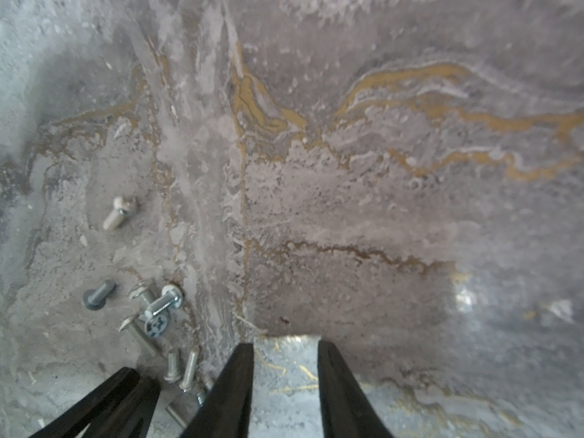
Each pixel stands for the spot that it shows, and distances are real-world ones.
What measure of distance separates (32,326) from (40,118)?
0.145 m

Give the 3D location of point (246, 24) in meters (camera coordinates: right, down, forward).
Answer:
(-0.015, -0.060, 0.080)

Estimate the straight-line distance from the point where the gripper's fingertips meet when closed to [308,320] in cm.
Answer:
1.4

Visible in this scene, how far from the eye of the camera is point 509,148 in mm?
65

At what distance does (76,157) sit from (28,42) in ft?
0.181

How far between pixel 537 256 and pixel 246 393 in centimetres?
9.4

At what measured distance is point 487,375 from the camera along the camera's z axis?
0.080 meters

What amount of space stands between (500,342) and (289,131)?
0.090 m

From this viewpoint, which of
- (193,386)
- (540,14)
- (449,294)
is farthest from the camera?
(193,386)

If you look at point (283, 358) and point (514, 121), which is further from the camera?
point (283, 358)

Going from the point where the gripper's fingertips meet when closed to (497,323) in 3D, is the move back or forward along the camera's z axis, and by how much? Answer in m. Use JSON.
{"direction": "back", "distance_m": 0.020}

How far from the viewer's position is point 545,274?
69mm

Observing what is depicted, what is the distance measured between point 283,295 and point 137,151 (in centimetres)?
8.7

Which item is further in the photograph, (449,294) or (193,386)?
(193,386)

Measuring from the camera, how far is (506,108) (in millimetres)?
64

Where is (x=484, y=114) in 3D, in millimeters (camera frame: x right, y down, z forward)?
(51, -26, 65)

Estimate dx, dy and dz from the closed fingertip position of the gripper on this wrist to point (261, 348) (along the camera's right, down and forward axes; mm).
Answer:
(-12, 4, 12)

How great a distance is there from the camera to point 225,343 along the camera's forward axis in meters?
0.115

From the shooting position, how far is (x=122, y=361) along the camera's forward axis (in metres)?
0.146

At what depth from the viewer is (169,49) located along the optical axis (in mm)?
91

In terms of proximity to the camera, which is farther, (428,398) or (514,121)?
(428,398)

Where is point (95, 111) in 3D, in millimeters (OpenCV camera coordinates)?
(-91, -46, 110)

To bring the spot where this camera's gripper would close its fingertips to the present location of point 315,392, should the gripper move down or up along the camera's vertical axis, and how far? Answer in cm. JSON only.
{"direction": "down", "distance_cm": 1.8}

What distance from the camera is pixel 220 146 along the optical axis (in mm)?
93

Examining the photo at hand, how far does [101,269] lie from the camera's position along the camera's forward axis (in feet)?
0.438

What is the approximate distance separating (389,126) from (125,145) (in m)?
0.110

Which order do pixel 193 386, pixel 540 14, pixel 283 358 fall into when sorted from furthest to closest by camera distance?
pixel 193 386 > pixel 283 358 > pixel 540 14
